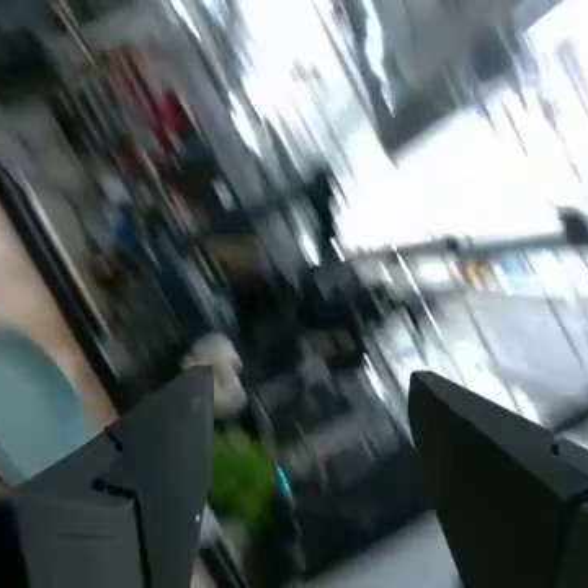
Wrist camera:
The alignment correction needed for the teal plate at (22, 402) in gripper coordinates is 23.0 cm to the left and 18.9 cm down.
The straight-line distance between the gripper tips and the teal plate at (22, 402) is 42.8 cm.
